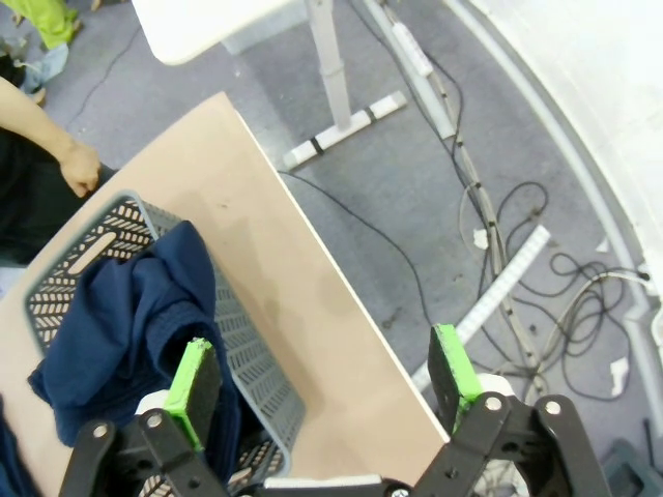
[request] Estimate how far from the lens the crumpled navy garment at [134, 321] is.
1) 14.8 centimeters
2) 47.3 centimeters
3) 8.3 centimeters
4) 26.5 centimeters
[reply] 4
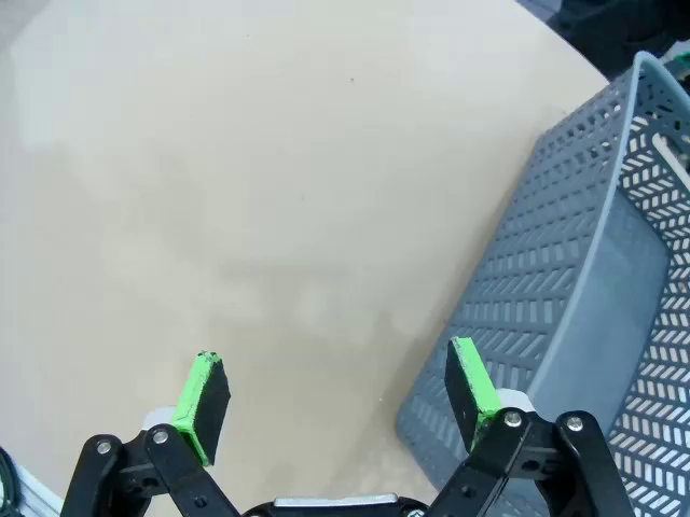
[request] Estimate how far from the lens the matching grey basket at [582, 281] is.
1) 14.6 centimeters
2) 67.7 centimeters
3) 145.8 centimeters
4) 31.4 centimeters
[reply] 1
